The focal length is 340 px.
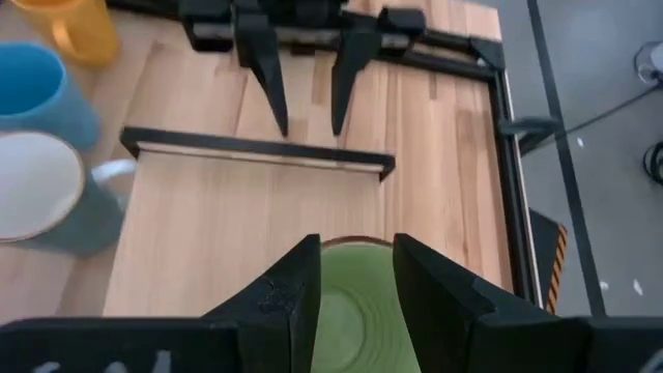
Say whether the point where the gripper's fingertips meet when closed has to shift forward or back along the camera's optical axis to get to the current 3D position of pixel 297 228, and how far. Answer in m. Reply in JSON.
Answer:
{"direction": "forward", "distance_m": 0.157}

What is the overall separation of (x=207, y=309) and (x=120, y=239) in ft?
0.260

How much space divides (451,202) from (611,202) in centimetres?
165.7

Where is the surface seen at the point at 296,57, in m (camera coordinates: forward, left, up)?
(0.506, 0.050, 0.198)

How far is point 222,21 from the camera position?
23.5 cm

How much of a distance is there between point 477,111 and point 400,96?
0.130 metres

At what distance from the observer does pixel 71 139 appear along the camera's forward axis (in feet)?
1.188

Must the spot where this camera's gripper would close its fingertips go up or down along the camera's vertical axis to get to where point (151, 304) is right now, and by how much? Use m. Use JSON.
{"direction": "down", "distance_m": 0.060}

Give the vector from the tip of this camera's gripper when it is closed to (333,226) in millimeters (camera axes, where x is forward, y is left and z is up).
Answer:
(164, 8, -11)

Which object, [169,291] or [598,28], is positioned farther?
[598,28]

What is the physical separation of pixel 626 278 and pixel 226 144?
1.909 m

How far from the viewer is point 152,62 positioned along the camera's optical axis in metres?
0.457

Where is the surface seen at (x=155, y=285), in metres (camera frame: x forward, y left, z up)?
(0.233, 0.121, -0.067)

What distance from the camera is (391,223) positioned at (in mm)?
442

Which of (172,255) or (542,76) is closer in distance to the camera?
(172,255)

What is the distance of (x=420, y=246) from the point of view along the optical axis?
95mm

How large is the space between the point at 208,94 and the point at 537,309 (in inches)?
18.48

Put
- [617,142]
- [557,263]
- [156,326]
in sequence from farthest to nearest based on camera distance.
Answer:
[617,142] > [557,263] > [156,326]

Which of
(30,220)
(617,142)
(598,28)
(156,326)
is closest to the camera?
(156,326)

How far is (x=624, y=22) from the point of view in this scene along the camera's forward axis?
2164 millimetres

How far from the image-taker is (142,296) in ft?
0.749

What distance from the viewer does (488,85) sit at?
0.562m

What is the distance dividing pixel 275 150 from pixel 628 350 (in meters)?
0.229

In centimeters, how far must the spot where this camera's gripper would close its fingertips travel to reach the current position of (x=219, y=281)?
16.7

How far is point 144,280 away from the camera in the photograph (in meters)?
0.232

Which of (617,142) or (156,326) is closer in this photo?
(156,326)

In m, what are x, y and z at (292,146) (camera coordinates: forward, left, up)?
(0.252, 0.028, 0.032)
